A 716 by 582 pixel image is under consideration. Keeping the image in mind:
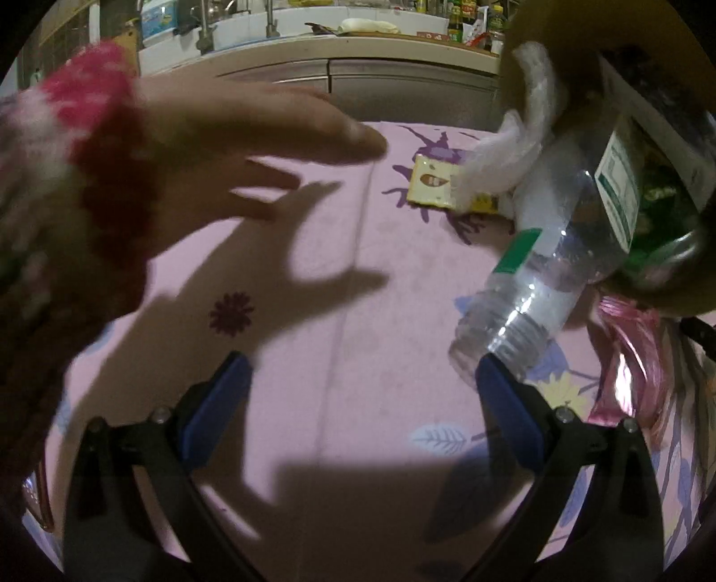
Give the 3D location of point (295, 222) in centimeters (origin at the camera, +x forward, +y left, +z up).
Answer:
(17.6, 4.5, 4.2)

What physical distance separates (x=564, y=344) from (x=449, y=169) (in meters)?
0.16

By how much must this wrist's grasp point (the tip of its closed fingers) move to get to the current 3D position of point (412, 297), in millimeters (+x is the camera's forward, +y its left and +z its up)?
(8, -24, 29)

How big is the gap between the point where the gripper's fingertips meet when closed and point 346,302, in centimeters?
2.9

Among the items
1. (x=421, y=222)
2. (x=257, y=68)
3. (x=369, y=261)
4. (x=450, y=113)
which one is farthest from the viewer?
(x=450, y=113)

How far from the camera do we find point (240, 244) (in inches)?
6.42

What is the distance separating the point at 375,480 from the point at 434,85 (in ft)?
1.99

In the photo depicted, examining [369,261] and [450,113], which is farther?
[450,113]

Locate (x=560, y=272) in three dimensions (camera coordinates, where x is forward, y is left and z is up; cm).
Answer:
(9.4, -8.0, 0.6)

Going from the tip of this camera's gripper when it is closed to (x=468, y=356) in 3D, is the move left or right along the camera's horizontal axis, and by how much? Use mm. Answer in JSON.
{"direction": "right", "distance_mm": 43}

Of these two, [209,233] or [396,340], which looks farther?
[209,233]

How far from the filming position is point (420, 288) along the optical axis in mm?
142

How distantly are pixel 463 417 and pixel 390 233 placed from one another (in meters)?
0.11

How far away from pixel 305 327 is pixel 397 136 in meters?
0.25

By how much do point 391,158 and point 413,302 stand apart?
0.538ft

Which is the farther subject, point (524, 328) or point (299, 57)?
point (299, 57)

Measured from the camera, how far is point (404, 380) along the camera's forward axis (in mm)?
112

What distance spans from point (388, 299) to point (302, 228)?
75 mm

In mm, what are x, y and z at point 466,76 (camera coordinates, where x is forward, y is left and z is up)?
(429, -214, 440)

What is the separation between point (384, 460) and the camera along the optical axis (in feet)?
0.30

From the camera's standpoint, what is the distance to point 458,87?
449mm

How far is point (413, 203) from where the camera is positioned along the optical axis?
189 mm

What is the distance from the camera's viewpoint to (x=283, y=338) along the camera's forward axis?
0.12 meters

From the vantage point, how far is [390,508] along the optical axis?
0.08 m

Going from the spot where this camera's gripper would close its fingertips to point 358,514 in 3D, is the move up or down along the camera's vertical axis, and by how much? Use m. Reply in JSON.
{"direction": "down", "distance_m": 0.049}

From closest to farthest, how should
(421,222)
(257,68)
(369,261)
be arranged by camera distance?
(369,261)
(421,222)
(257,68)

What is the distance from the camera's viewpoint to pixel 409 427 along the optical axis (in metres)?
0.10
